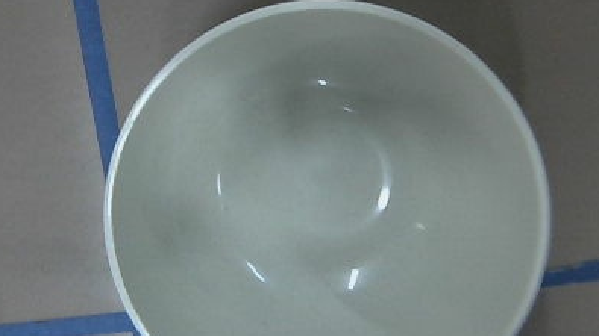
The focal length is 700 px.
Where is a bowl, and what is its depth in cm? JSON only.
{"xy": [329, 202], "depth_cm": 31.0}
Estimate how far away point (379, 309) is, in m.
0.30
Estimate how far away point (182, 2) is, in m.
0.29
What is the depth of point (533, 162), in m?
0.24
